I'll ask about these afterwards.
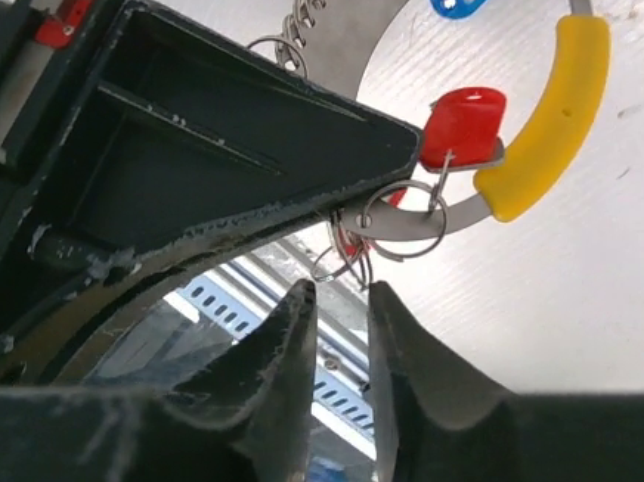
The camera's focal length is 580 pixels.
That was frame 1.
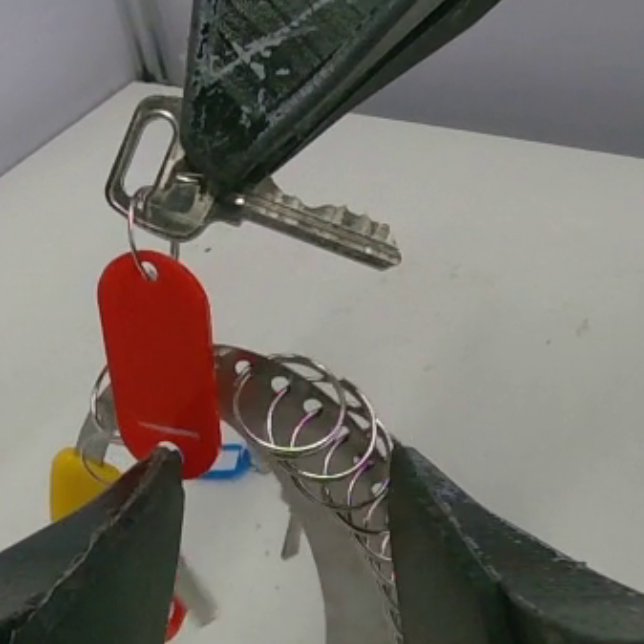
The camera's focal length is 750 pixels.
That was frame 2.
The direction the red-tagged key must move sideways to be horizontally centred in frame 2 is right.
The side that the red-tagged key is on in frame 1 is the right.
